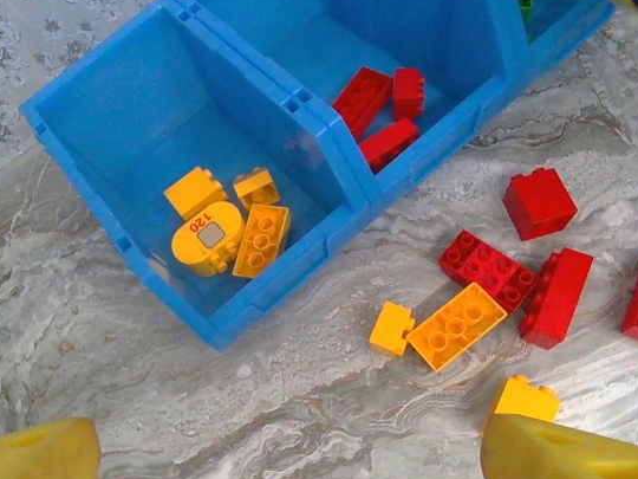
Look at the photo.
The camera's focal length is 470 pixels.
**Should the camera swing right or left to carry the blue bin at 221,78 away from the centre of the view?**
Right

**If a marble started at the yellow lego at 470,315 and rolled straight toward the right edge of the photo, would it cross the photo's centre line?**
No

